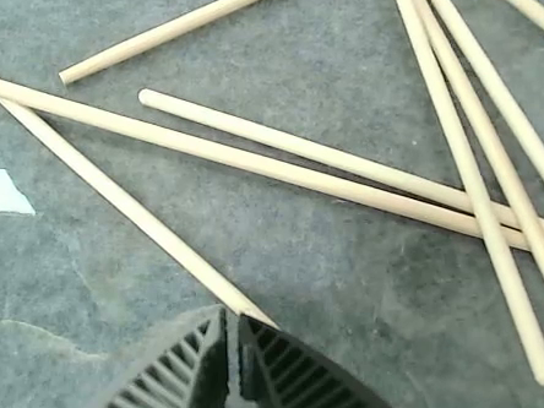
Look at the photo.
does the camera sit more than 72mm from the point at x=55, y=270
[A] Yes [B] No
A
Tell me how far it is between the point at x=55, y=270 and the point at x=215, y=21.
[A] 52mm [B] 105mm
B
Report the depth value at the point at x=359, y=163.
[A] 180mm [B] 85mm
A
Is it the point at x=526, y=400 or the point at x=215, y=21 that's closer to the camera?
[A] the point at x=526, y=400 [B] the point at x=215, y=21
A
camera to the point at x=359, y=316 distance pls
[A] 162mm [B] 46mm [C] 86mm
A
